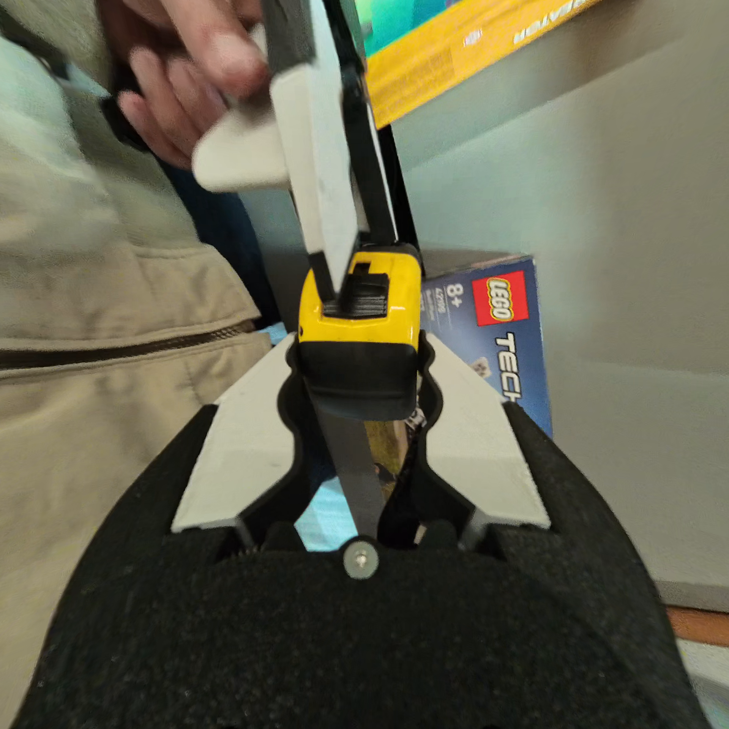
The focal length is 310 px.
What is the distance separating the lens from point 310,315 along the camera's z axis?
0.377ft

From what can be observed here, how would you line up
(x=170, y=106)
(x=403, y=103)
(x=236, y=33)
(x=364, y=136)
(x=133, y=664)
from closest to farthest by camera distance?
1. (x=133, y=664)
2. (x=236, y=33)
3. (x=170, y=106)
4. (x=364, y=136)
5. (x=403, y=103)

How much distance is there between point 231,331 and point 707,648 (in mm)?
523

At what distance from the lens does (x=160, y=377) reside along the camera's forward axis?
0.671 ft

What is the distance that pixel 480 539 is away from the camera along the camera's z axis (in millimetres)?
64

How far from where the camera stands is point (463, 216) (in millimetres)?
264

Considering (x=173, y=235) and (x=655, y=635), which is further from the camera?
(x=173, y=235)

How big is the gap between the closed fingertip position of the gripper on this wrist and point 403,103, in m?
0.21

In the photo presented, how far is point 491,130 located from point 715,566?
1.414 ft

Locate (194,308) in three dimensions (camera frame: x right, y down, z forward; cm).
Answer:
(-13.2, -4.4, 23.7)

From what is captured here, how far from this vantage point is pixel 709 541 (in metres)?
0.28

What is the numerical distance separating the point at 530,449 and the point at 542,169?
25.3 cm

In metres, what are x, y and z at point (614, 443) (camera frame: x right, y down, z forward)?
(0.227, 0.072, 0.279)

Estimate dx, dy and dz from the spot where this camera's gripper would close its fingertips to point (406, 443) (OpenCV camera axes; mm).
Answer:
(35, 80, 97)

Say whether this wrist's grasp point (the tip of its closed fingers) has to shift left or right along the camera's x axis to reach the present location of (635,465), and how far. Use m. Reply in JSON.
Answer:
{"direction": "right", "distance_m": 0.247}

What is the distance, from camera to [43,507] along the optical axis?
0.14m

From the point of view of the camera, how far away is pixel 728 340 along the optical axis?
22.8 cm

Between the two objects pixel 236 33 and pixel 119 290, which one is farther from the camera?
pixel 119 290

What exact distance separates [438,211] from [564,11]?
0.13m

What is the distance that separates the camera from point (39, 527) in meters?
0.14

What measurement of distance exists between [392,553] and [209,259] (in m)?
0.28

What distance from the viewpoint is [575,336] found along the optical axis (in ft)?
0.86

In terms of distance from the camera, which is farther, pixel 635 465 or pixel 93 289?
pixel 635 465

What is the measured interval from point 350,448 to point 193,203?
12.33 inches

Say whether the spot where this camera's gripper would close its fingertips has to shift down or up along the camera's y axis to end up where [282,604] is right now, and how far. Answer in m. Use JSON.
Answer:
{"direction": "down", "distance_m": 0.051}

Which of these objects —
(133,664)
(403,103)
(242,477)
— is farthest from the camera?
(403,103)

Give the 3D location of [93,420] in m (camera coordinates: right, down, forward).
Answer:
(-0.147, 0.031, 0.166)
